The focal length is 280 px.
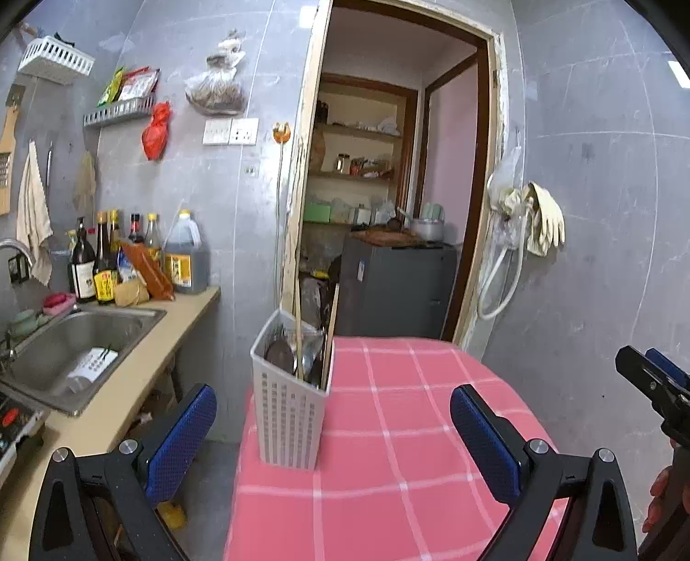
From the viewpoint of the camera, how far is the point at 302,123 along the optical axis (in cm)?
78.5

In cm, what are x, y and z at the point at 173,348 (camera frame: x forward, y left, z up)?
(49.3, 35.3, -13.3)

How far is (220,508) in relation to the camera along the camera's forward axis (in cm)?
71.3

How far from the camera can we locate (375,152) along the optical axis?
84.33 inches

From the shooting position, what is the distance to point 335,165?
2091 mm

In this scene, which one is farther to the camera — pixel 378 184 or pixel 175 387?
pixel 378 184

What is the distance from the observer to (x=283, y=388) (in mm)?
251

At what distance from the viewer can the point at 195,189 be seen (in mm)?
776

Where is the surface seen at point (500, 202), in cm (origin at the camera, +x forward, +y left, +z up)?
(89.5, -56.4, 29.4)

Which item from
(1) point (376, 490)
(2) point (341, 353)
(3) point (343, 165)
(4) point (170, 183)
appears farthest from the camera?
(3) point (343, 165)

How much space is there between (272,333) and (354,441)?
0.648 ft

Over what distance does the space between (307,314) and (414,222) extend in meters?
0.913

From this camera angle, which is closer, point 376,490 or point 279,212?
point 376,490

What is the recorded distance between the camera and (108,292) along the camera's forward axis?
1.962 ft

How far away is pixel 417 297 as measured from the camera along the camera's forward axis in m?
1.422

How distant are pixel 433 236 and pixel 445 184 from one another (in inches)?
16.04

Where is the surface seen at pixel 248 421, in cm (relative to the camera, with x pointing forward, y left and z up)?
(37.1, 14.5, -21.1)

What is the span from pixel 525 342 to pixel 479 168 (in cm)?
69.2

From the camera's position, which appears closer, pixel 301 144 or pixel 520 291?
pixel 301 144

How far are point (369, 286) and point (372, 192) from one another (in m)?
1.149

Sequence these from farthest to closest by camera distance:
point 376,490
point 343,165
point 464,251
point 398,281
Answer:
point 343,165 > point 398,281 > point 464,251 > point 376,490

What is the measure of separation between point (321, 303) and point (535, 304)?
137.4cm

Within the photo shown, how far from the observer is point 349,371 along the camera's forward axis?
1.679ft
